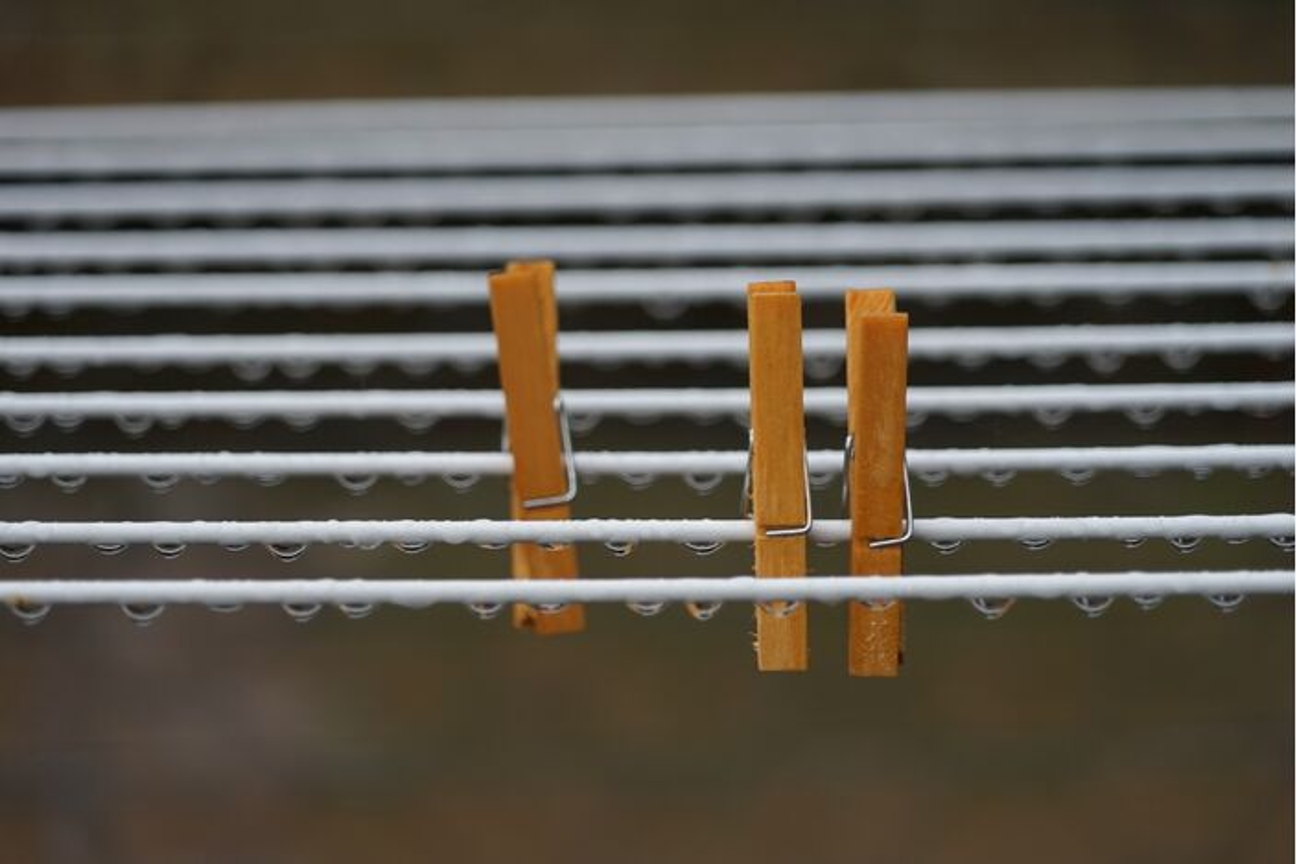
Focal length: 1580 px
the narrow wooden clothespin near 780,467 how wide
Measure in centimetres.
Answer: 1.0
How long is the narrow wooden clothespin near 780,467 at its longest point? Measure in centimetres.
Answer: 7.1
